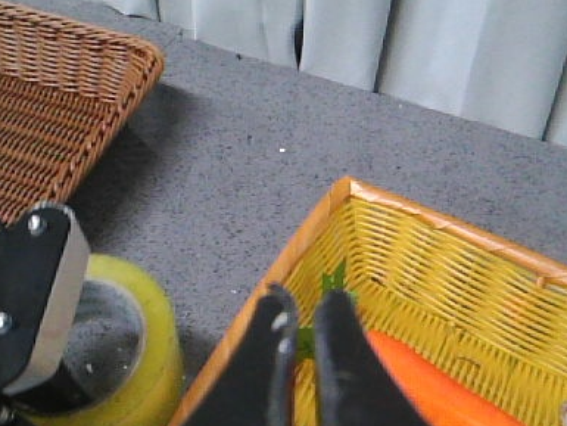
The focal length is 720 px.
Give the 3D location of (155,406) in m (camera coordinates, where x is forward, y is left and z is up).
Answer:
(0.389, 0.067, -0.100)

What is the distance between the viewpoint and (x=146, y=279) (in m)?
0.413

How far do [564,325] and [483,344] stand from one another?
0.055 meters

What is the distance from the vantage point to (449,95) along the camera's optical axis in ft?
2.170

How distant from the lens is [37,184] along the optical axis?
1.859ft

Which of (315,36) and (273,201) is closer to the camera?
(273,201)

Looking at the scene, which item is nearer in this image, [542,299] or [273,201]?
[542,299]

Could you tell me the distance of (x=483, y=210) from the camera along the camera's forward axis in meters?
0.593

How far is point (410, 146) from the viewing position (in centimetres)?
63.8

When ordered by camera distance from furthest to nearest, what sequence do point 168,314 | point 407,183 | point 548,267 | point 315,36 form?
point 315,36 > point 407,183 > point 548,267 > point 168,314

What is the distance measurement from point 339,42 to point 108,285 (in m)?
0.349

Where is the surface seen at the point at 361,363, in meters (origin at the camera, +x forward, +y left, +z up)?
(0.089, -0.009, -0.018)

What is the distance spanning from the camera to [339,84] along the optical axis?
69.0 cm

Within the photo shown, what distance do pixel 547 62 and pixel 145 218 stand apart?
358 mm

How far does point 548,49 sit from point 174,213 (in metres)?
0.336

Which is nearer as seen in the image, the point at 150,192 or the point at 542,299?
the point at 542,299

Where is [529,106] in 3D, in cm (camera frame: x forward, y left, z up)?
(63.6, -22.0, 9.5)

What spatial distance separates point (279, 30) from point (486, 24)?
0.189 metres

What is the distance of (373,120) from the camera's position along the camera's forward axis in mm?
659

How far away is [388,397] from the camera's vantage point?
8.3 centimetres

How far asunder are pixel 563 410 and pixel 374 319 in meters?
0.130

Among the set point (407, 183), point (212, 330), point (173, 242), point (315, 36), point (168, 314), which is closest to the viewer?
point (168, 314)

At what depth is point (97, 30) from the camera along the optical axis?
0.606m
